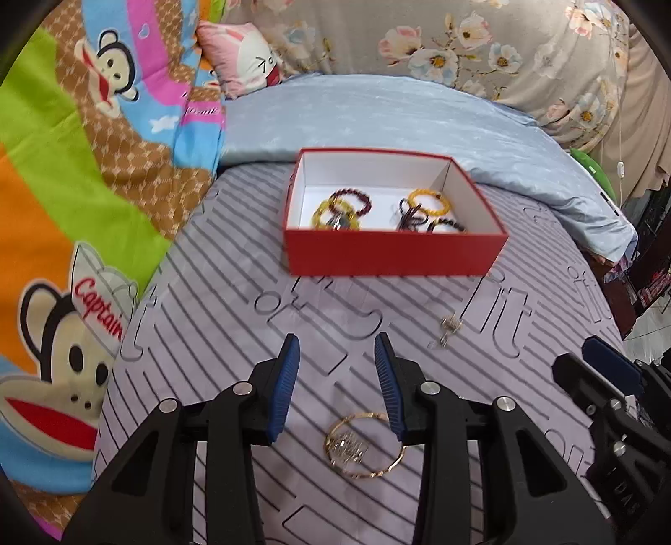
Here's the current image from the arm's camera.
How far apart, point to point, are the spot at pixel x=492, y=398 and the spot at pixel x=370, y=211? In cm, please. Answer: I'd say 27.0 centimeters.
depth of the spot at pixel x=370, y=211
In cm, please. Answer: It's 34.1 centimeters away.
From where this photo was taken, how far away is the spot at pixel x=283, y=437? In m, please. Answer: 0.168 meters, roughly.
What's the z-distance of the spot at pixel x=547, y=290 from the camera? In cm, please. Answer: The camera is 25.9 centimeters from the spot at pixel x=547, y=290.
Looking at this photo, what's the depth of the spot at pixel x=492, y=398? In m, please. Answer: Its depth is about 0.184 meters.
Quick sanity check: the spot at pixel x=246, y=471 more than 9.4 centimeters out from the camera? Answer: no
